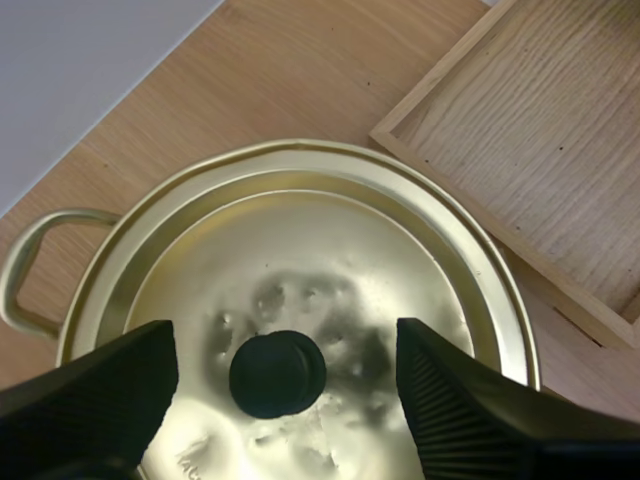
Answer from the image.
Query: Is the breadth of the black knob at (277, 374) smaller than 1 cm? (yes/no)
Result: no
Query: Estimate the camera's range to the black knob at (277, 374).
Result: 11.0 cm
